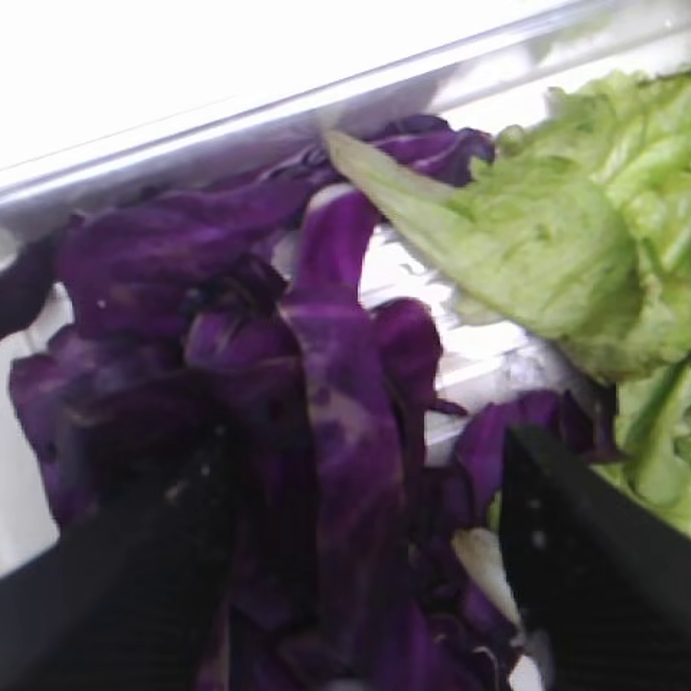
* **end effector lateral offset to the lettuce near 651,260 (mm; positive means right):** 51
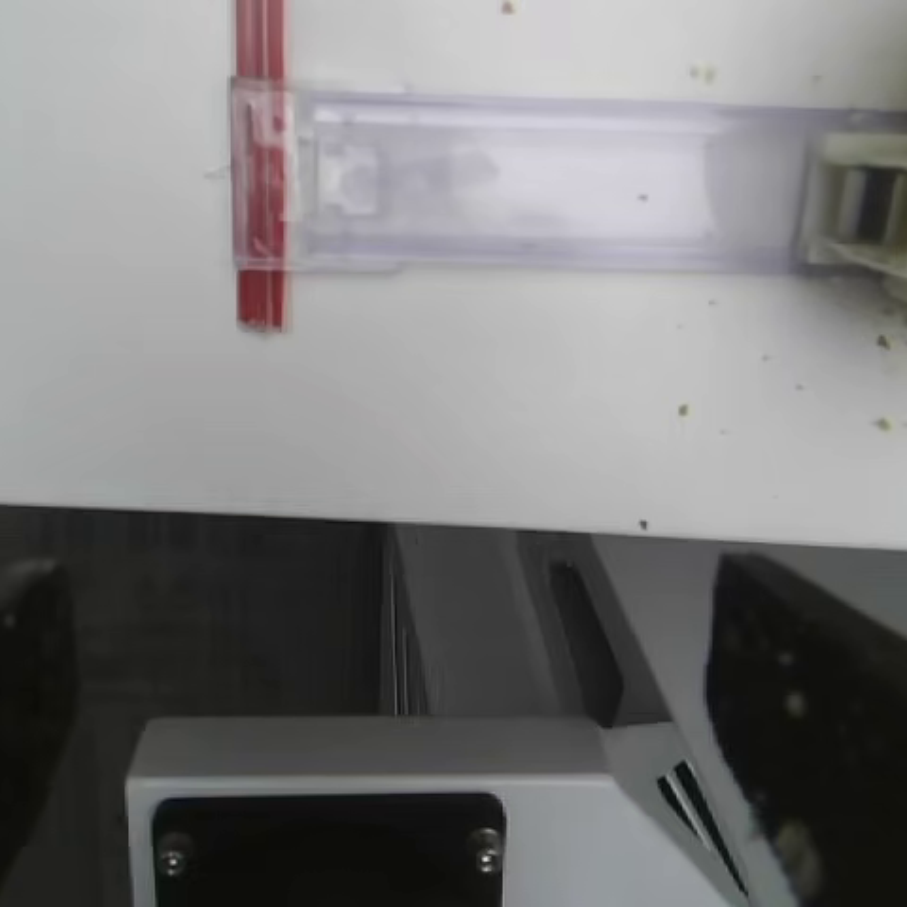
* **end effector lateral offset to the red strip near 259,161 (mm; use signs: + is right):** -28
